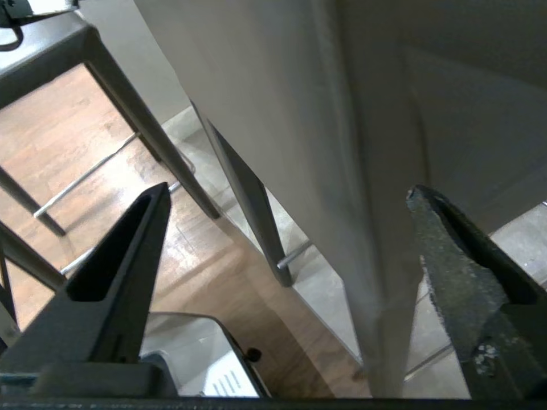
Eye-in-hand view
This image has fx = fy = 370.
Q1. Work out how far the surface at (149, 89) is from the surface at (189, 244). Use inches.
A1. Estimated: 26.5 inches.

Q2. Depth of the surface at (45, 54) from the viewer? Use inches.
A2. 24.8 inches from the camera.

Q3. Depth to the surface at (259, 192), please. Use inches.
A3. The camera is 25.4 inches from the surface at (259, 192).

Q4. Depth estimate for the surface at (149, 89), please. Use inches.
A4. 52.3 inches, roughly.

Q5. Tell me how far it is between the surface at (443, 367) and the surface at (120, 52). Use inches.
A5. About 49.9 inches apart.

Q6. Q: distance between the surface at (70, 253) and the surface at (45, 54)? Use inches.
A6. They're about 26.8 inches apart.

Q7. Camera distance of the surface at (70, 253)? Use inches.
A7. Maybe 44.0 inches.

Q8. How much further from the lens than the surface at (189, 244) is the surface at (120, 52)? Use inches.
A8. 8.9 inches, approximately.

